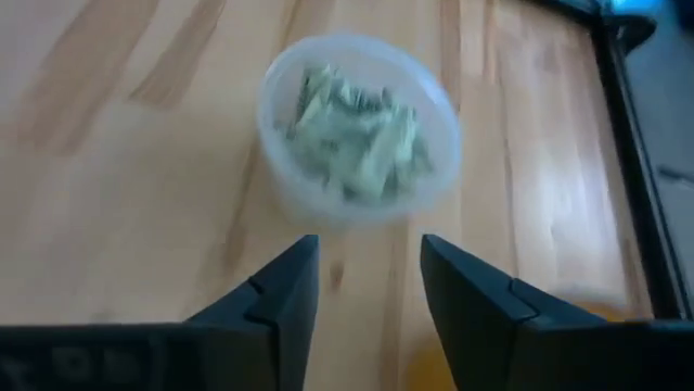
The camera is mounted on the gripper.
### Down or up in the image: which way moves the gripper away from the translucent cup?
down

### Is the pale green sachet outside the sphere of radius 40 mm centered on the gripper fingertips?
Yes

